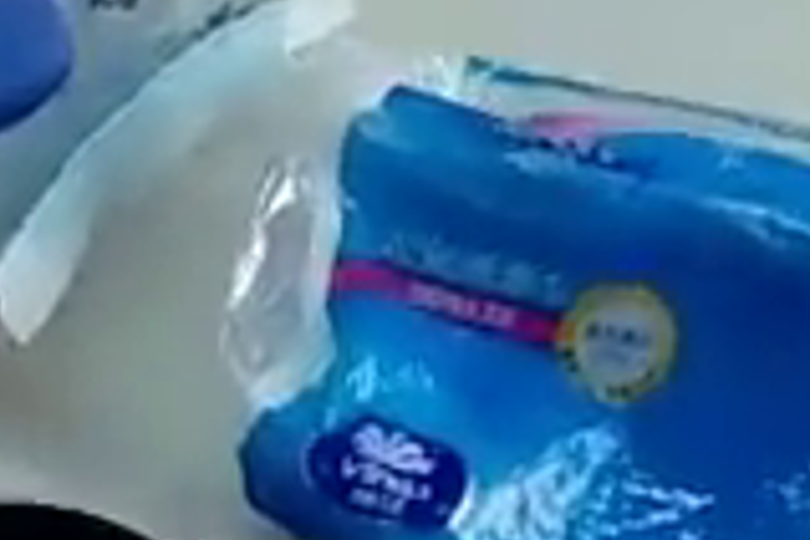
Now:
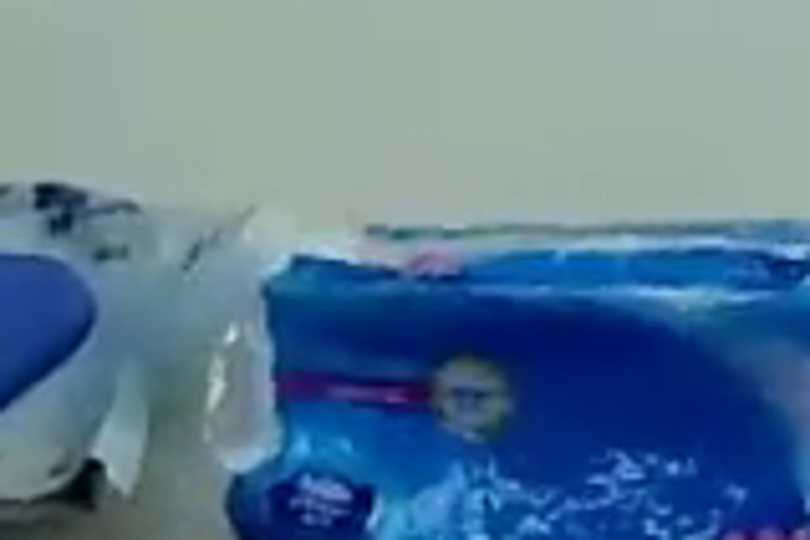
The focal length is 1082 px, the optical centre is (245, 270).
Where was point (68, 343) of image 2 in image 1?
[22, 105]
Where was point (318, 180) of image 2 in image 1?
out of view
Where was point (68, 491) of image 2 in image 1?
out of view
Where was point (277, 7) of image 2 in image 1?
out of view
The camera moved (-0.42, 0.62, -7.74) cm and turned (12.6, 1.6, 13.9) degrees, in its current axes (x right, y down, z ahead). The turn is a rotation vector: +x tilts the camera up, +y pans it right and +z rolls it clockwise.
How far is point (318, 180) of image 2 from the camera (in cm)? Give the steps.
In image 1: out of view, so can't triangulate
Depth ~ 32.3 cm
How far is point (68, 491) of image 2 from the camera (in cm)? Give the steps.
In image 1: out of view, so can't triangulate
Depth ~ 24.4 cm
